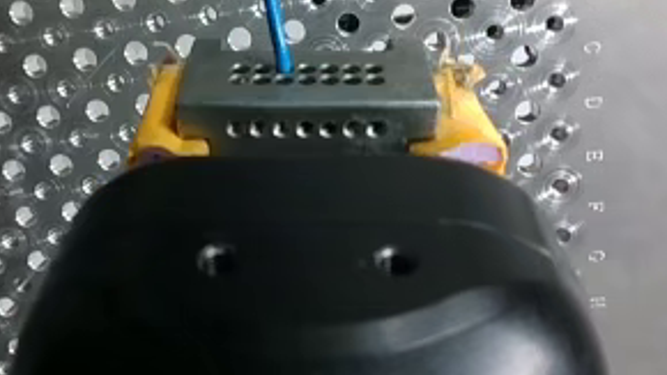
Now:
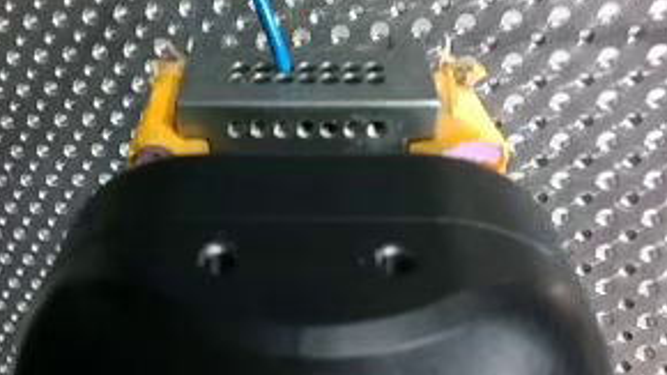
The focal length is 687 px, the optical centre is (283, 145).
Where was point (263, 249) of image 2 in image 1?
on the gripper
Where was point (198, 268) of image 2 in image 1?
on the gripper
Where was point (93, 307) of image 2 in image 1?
on the gripper
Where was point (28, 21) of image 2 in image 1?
out of view
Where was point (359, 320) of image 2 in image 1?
on the gripper
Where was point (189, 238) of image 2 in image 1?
on the gripper
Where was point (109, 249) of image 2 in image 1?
on the gripper
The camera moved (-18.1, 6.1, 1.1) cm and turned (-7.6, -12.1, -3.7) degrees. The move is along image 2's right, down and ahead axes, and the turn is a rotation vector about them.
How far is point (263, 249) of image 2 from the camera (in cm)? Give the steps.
Match in image 1: it moves with the camera, so can't triangulate
Estimated depth ≈ 7.8 cm
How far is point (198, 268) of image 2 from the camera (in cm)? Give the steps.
Match in image 1: it moves with the camera, so can't triangulate
Estimated depth ≈ 7.6 cm
